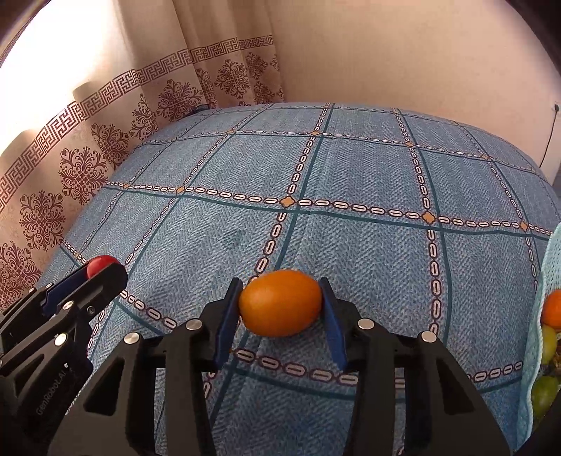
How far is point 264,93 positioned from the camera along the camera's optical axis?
87.0 cm

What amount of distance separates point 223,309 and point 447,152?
0.302 metres

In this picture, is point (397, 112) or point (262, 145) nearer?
point (262, 145)

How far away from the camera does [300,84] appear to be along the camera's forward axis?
0.848 m

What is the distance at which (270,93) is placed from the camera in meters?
0.871

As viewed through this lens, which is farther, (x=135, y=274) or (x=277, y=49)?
(x=277, y=49)

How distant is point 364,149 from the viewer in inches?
8.77

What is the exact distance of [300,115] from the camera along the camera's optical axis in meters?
0.314

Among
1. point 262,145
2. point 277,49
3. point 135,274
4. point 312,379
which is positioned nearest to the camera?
point 312,379

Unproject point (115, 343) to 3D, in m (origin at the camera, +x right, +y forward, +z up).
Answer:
(-0.132, 0.119, -0.092)

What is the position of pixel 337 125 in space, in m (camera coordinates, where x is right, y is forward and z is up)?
(0.085, 0.274, 0.150)

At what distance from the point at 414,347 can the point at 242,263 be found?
12.7 cm

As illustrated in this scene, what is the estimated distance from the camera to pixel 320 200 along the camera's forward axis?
0.596ft

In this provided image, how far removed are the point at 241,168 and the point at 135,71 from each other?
16.42 inches

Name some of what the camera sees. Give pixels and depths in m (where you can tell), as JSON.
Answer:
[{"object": "pale blue perforated basket", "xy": [547, 281]}, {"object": "orange fruit", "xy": [553, 309]}, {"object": "red fruit", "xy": [102, 263], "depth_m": 0.101}]

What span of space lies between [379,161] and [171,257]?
22.4 cm

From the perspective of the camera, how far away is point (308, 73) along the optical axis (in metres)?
0.793

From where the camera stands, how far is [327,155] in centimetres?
22.1
